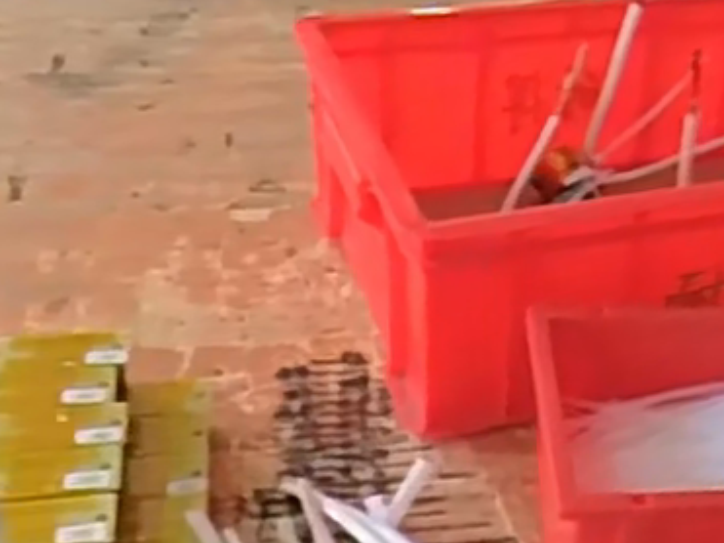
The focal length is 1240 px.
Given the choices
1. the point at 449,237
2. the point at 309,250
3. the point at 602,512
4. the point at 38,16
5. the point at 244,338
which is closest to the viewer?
the point at 602,512

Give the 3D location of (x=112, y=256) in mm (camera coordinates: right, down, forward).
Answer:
(-172, -10, 906)

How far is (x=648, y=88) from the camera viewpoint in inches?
38.54

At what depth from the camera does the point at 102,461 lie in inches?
24.14

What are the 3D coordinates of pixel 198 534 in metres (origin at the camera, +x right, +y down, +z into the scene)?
(-0.077, 0.127, 0.612)

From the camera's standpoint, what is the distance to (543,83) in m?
0.95

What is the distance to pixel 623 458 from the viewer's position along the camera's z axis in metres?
0.61

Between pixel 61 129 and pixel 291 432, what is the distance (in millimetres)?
457

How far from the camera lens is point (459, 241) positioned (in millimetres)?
651

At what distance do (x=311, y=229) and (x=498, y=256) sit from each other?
0.29m

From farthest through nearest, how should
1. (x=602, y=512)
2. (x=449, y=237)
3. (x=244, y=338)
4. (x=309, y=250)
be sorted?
(x=309, y=250)
(x=244, y=338)
(x=449, y=237)
(x=602, y=512)

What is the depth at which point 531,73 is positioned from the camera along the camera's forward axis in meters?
0.95

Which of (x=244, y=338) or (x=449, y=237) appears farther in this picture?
(x=244, y=338)

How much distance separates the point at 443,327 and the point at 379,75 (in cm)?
30.6

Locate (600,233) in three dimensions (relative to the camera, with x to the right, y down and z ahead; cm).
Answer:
(13.1, -2.1, 67.1)

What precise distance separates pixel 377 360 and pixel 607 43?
306mm

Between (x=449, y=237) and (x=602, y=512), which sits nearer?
(x=602, y=512)

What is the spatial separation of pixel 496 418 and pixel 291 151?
411 millimetres

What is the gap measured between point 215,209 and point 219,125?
157 millimetres

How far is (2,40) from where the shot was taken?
1.24m

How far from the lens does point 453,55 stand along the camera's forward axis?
932 mm

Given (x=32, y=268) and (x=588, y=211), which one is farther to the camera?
(x=32, y=268)

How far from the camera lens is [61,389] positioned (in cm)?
65.9
